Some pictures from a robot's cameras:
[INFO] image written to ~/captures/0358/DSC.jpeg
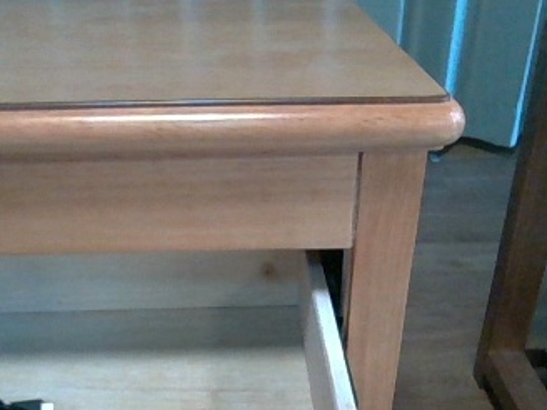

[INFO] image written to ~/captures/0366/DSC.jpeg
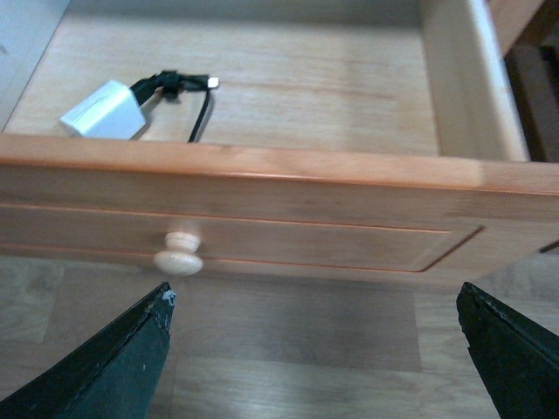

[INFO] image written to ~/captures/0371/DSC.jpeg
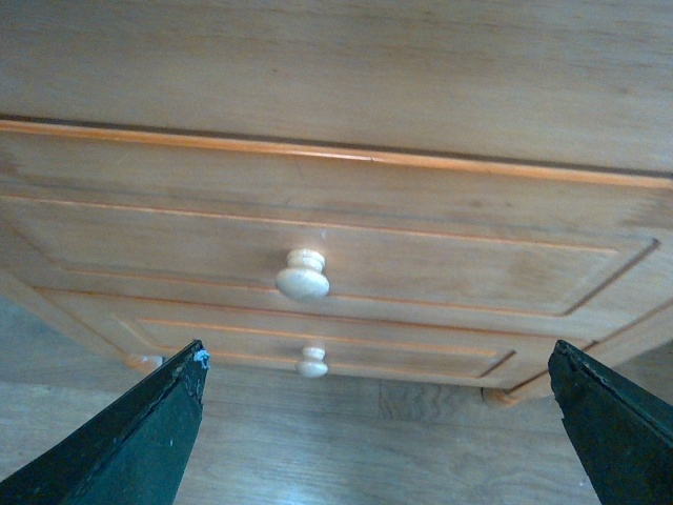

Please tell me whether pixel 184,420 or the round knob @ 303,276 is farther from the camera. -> the round knob @ 303,276
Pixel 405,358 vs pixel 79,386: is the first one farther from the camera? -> no
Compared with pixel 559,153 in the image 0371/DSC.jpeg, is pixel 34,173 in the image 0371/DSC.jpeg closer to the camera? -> no
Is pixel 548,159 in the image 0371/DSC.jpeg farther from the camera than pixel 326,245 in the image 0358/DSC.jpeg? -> no
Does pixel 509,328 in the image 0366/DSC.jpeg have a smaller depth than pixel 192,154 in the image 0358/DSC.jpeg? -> yes
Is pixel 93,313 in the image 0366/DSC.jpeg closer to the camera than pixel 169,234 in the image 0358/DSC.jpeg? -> no
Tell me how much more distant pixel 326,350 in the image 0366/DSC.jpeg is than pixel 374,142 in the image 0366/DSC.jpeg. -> 21.6 centimeters
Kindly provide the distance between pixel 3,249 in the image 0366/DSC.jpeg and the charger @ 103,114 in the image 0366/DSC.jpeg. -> 12.0 centimeters
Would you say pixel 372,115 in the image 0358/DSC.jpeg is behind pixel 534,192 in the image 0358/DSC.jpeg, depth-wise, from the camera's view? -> no
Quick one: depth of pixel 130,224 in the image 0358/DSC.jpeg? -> 38.1 centimeters
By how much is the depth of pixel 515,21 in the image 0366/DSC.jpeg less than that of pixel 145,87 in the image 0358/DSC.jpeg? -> 12.8 centimeters
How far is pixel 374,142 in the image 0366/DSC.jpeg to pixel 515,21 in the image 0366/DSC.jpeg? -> 13.4 centimeters
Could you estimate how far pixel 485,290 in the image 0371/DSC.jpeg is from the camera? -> 21.1 centimeters
